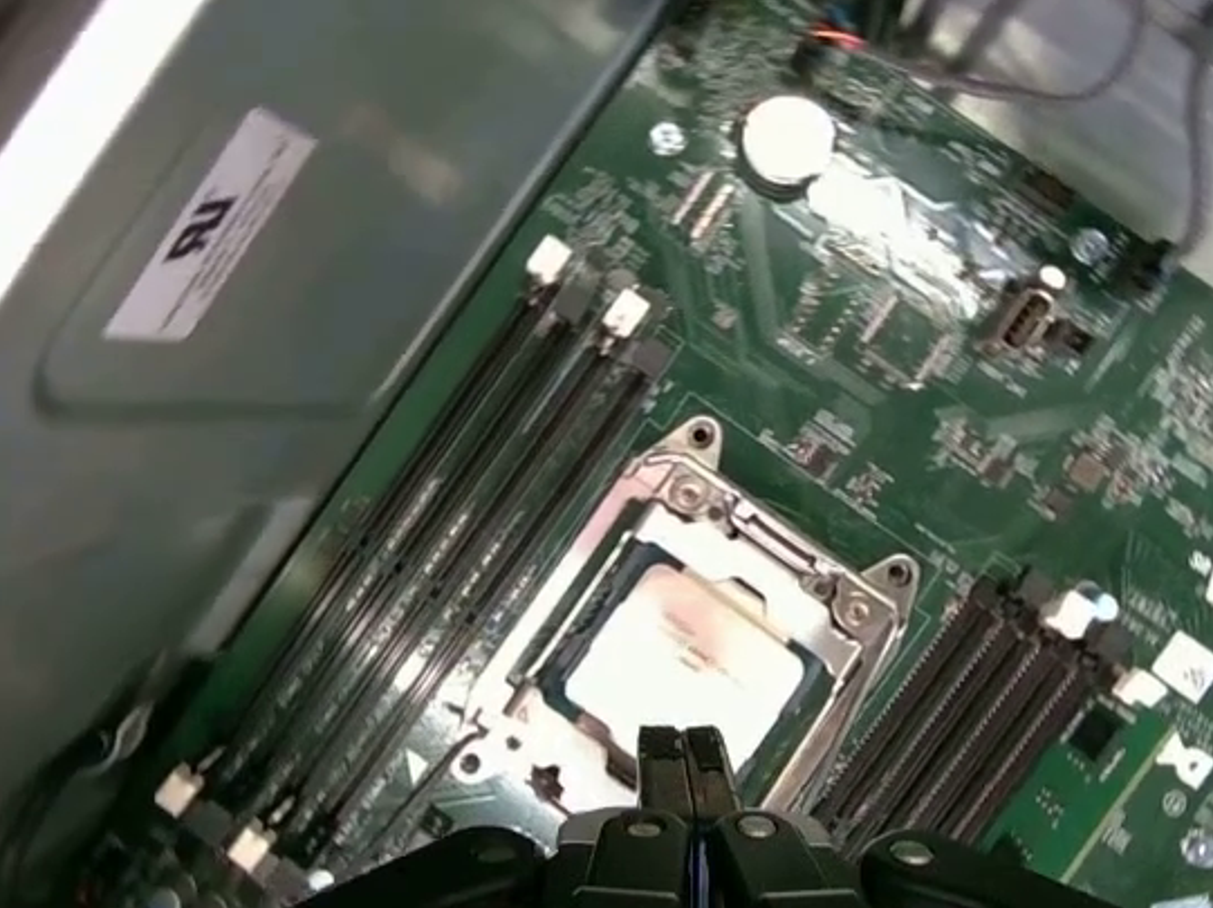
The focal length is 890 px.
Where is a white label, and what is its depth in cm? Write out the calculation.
Pixel: (241, 193)
Edge pixels: (142, 339), (286, 123)
Size in the image = √((286 − 142)² + (339 − 123)²) = 260 px
Actual size ≈ 3.0 cm
Distance = focal length × actual size / size in the image = 890 × 3.0 / 260 = 10.3 cm
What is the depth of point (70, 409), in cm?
9.9
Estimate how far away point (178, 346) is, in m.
0.111
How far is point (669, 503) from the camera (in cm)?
20.1
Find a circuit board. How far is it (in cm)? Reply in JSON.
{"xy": [1122, 456], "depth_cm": 20.2}
